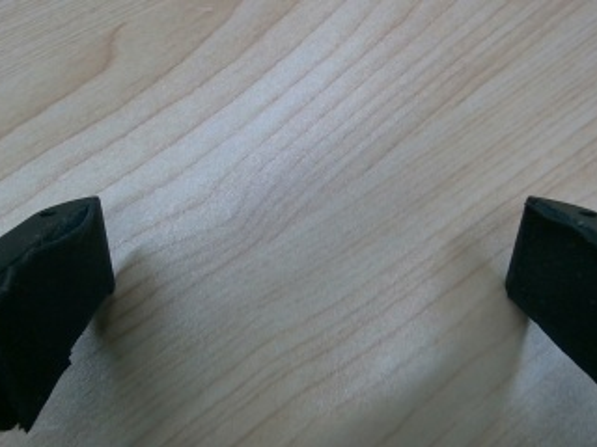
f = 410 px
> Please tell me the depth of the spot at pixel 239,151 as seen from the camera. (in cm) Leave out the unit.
10.8
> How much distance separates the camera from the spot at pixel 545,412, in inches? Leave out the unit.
3.5
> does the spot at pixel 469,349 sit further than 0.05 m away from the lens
Yes
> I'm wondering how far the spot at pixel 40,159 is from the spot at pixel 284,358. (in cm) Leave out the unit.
8.2
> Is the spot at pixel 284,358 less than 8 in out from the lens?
Yes
